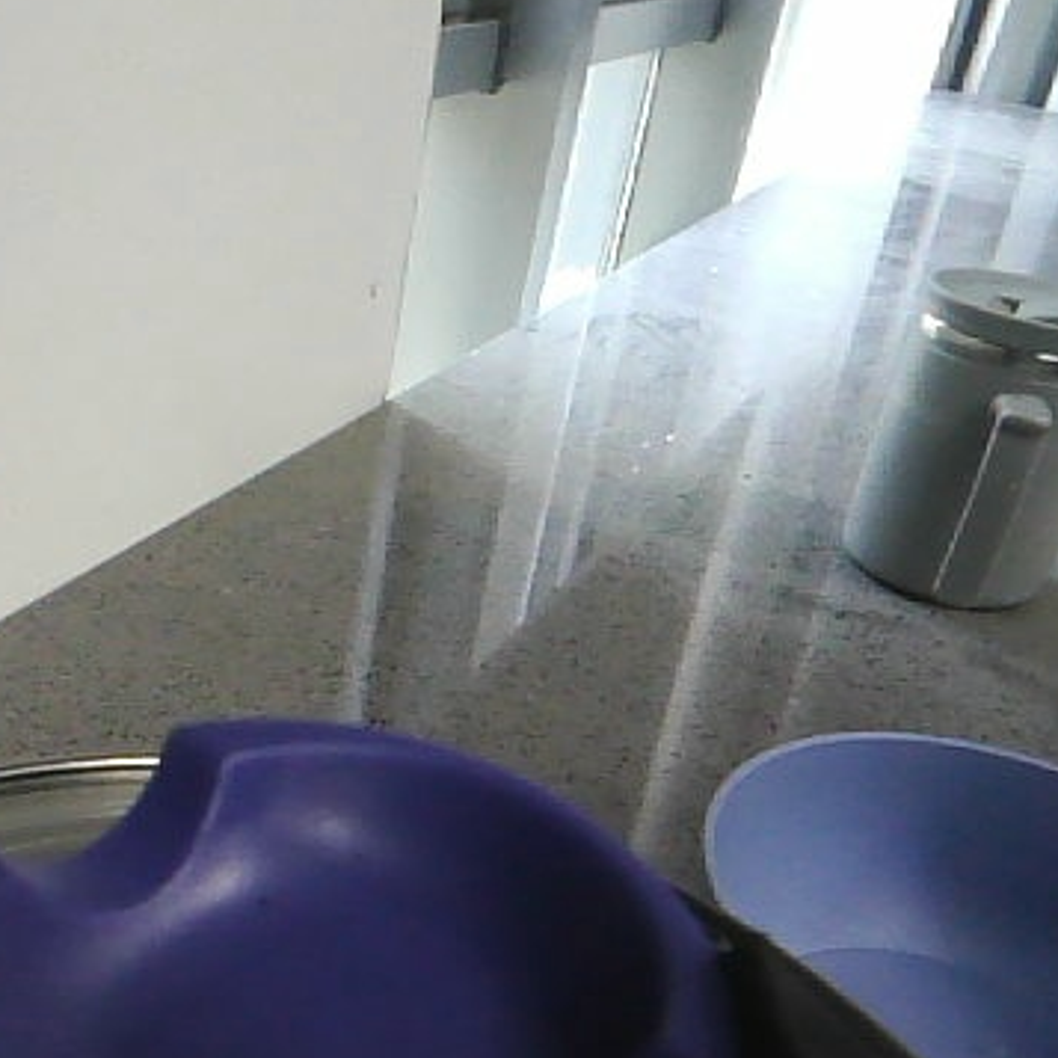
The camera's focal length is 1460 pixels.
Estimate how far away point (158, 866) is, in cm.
11.6
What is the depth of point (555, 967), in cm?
11.2
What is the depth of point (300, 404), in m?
0.658
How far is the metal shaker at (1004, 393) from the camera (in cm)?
59.3
